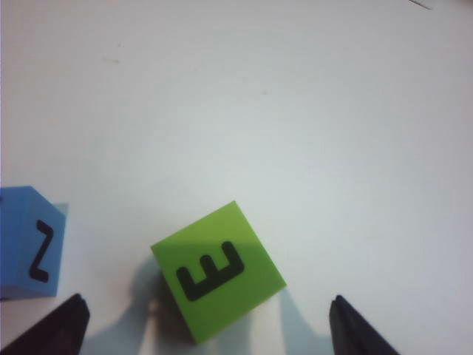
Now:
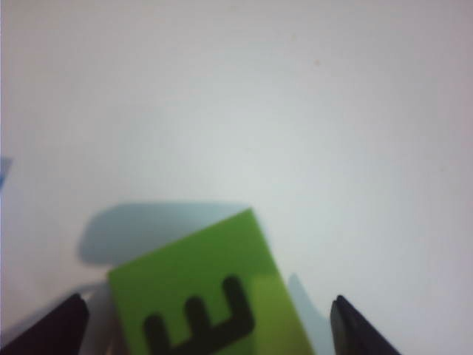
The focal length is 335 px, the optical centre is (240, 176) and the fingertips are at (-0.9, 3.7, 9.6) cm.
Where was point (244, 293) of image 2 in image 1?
[235, 250]
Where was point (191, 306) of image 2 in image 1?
[204, 260]
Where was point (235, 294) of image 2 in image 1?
[230, 251]
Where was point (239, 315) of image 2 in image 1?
[233, 263]
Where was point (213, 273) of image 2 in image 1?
[216, 240]
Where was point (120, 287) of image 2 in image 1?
[160, 253]
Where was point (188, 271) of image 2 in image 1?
[199, 242]
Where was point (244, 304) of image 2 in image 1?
[236, 256]
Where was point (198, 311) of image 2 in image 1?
[208, 263]
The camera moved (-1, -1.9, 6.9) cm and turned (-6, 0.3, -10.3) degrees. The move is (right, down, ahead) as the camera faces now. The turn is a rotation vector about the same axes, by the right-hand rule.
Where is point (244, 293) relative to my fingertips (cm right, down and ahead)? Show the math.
Match in image 1: (235, 250)
Lens distortion: small
Without the rotation = (235, 250) rotated by (6, -0.3, 10.3) degrees = (224, 212)
Parallax in y = 212 - 293 = -81 px
Pixels from centre = 212 - 176 = 36 px
Depth = (focal length * move down - pixels from centre * move ahead) / parallax = (335 * (-1.9) - 36 * 6.9) / (-81) = (-636.5 - 248.4) / (-81) = -884.9 / (-81) = 10.9 cm
Right of the camera = (x - centre x) * depth / focal length = (244 - 240) * 10.9 / 335 = 0.1 cm
Down from the camera = (y - centre y) * depth / focal length = (293 - 176) * 10.9 / 335 = 3.8 cm
From the fingertips = (right, down, depth) - fingertips = (0.1, 3.8, 10.9) - (-0.9, 3.7, 9.6) = (1.0, 0.1, 1.3) cm
Is that point where the fingertips would close? maybe
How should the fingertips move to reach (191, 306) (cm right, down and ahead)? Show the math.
Match in image 1: (204, 260)
Lens distortion: small
Without the rotation = (204, 260) rotated by (6, -0.3, 10.3) degrees = (192, 216)
Parallax in y = 216 - 306 = -90 px
Pixels from centre = 216 - 176 = 40 px
Depth = (focal length * move down - pixels from centre * move ahead) / parallax = (335 * (-1.9) - 40 * 6.9) / (-90) = (-636.5 - 276) / (-90) = -912.5 / (-90) = 10.1 cm
Right of the camera = (x - centre x) * depth / focal length = (191 - 240) * 10.1 / 335 = -1.5 cm
Down from the camera = (y - centre y) * depth / focal length = (306 - 176) * 10.1 / 335 = 3.9 cm
From the fingertips = (right, down, depth) - fingertips = (-1.5, 3.9, 10.1) - (-0.9, 3.7, 9.6) = (-0.6, 0.2, 0.5) cm
Is that point where the fingertips would close? yes
